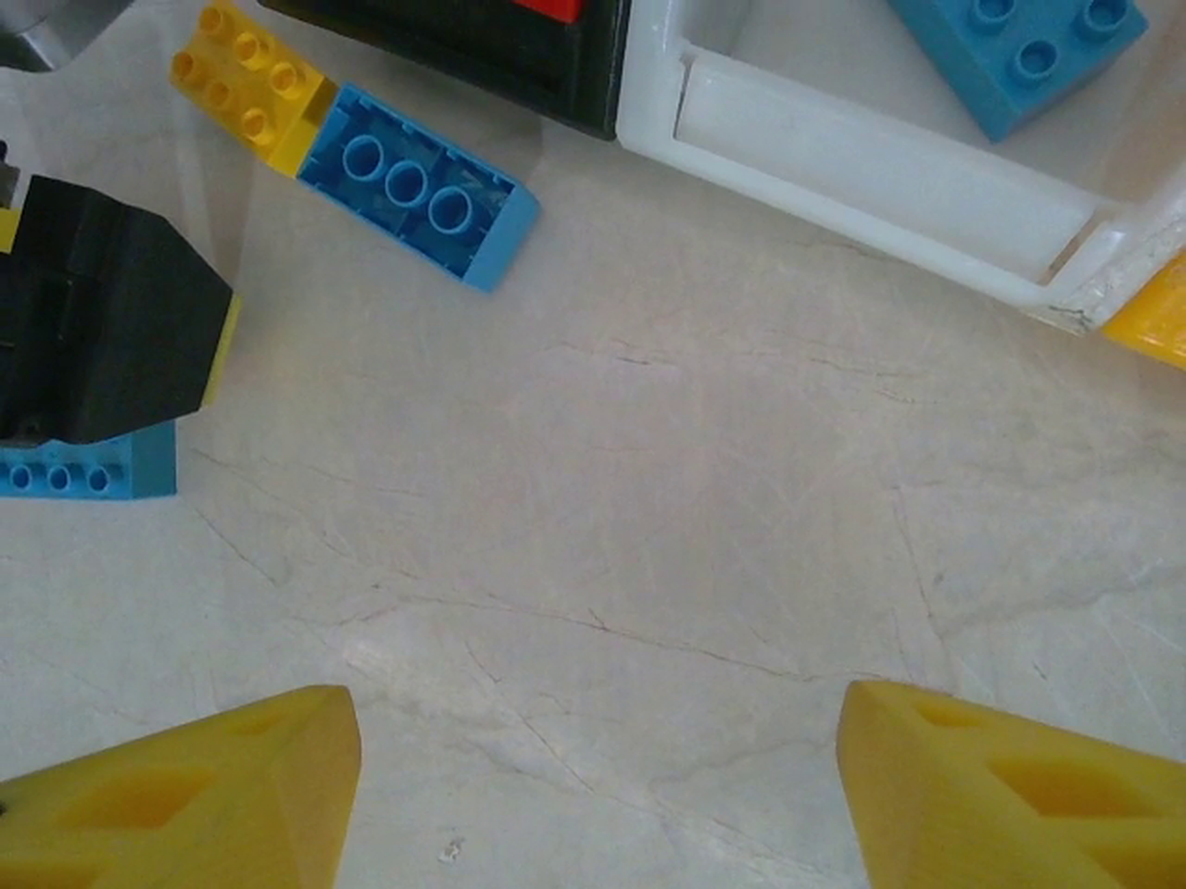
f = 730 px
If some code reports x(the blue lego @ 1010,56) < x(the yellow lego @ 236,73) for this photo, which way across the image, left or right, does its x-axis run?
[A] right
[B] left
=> B
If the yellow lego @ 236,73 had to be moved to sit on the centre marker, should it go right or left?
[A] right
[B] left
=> A
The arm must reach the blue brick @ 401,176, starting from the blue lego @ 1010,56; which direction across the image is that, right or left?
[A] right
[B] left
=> B
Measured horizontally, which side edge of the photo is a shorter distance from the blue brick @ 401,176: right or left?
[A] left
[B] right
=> A
